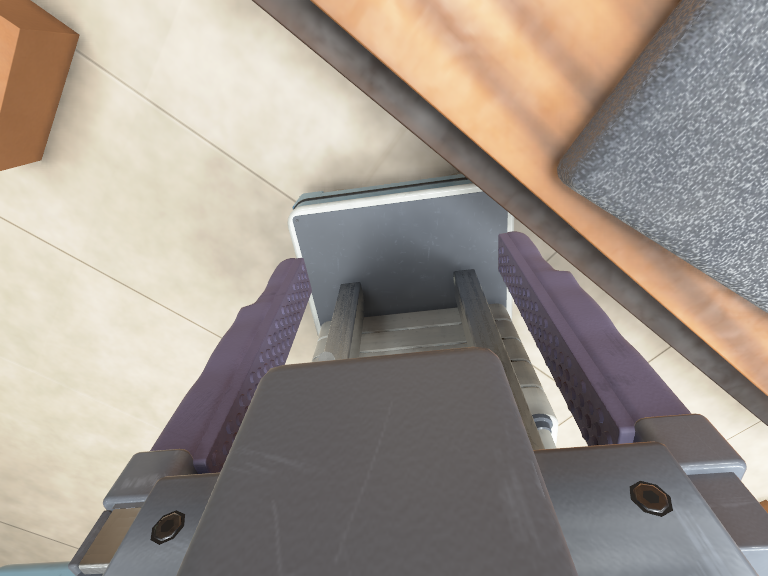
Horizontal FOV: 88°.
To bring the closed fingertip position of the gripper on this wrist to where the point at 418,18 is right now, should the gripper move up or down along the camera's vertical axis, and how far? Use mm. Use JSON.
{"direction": "up", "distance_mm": 182}

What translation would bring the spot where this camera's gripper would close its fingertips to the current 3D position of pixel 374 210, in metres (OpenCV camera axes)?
(-0.030, -0.176, 0.782)

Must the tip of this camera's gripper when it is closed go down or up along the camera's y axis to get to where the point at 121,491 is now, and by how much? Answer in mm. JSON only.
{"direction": "down", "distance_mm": 48}

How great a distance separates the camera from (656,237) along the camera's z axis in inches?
12.25

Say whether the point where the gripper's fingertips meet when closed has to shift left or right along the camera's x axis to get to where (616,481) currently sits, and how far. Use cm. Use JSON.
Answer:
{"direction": "right", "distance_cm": 2.5}

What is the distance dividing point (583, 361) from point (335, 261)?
3.112 ft

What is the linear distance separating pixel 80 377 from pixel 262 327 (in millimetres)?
1849

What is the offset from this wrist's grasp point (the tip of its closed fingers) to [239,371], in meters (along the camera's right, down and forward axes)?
(-0.046, 0.033, -0.063)

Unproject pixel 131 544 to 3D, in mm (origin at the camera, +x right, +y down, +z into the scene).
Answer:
(-36, 37, 56)

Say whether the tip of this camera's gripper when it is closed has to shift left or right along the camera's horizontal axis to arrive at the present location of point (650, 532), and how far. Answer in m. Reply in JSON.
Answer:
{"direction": "right", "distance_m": 0.025}

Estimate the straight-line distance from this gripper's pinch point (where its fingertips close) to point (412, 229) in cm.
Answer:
81.7

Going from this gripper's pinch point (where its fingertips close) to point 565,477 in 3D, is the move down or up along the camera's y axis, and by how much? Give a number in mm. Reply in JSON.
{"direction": "down", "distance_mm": 37}

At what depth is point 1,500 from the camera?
194.9cm

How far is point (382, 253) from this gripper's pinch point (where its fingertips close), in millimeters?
841

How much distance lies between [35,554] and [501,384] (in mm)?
3253

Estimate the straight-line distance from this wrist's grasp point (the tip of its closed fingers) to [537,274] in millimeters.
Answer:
60

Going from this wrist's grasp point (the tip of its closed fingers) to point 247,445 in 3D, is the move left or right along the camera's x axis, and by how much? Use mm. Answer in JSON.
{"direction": "left", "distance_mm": 21}

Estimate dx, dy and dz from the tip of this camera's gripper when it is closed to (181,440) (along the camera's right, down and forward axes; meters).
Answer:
(-0.051, 0.043, -0.083)

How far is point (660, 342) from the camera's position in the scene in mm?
1389

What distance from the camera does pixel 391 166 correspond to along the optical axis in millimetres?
1115
